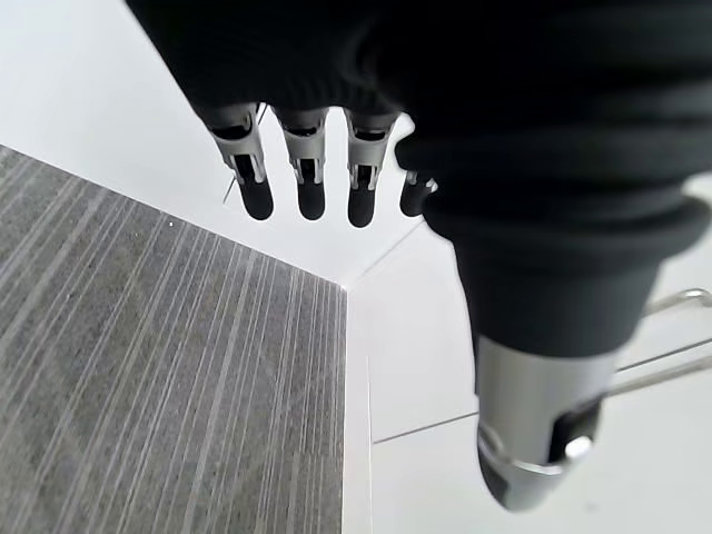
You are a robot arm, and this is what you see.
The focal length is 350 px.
| the spot at column 150, row 23 compared to the spot at column 181, row 127, nearer | spot at column 150, row 23 |
| the spot at column 542, row 465 compared to the spot at column 249, row 434, nearer | spot at column 542, row 465 |
| the spot at column 59, row 330 compared to the spot at column 168, row 259, nearer | spot at column 59, row 330 |
| depth at the spot at column 278, row 328 (millimeters) | 759 |
| distance from the spot at column 278, row 328 to the spot at column 249, row 434 (millimeters) | 224 |
